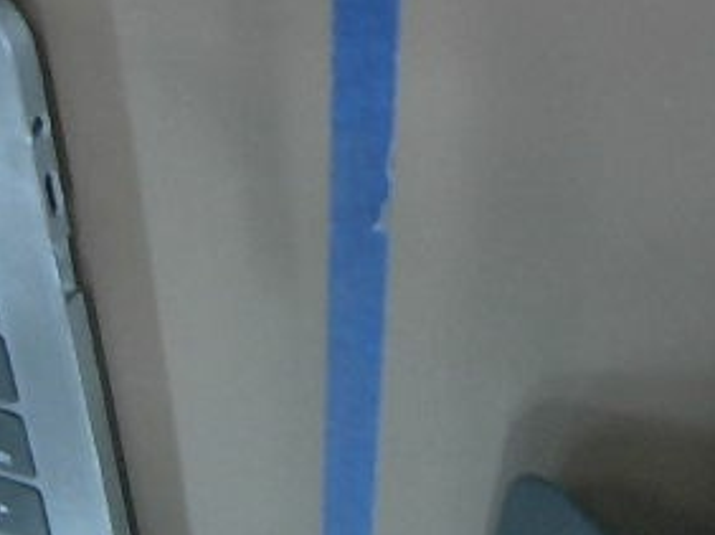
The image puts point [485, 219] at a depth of 16.7 centimeters.
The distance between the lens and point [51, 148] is 19.1 centimeters.
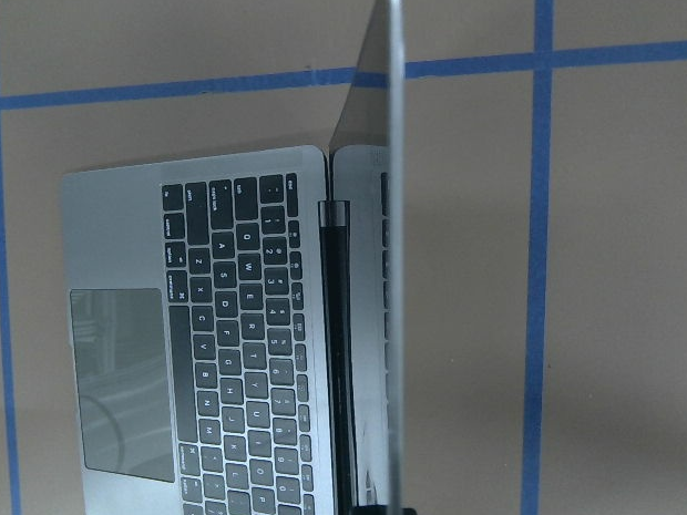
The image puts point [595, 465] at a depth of 29.8 centimeters.
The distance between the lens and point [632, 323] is 28.9 centimeters.
